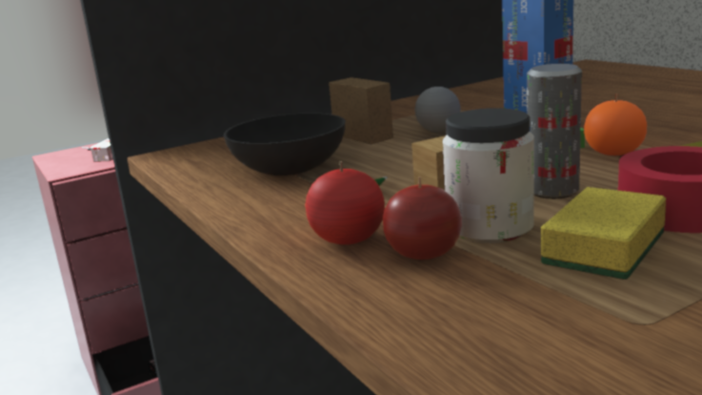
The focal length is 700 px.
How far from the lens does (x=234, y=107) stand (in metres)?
1.205

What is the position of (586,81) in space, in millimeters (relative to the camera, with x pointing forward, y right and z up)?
(1308, 431, 212)

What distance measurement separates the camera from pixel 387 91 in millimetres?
1017

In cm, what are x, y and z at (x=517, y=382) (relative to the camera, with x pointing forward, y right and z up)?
(44.9, 10.5, -11.7)

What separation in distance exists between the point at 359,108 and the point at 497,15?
0.564 metres

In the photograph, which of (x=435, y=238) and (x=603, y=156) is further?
(x=603, y=156)

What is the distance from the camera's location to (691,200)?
0.628m

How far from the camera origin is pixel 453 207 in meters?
0.614

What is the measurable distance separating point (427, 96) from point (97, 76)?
50.9 centimetres

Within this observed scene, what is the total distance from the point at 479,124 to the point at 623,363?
0.248m

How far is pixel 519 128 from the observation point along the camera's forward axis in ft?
2.046

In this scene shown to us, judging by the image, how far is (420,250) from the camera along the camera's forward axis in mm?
608

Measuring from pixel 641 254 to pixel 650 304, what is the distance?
7.7cm

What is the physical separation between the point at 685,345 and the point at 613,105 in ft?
1.433

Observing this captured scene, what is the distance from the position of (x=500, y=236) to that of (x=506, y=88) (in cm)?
41.1

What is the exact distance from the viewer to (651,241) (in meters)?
0.614

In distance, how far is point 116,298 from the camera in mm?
1821

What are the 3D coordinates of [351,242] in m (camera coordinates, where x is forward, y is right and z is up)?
(0.665, 0.000, -0.043)

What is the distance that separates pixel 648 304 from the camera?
525 mm
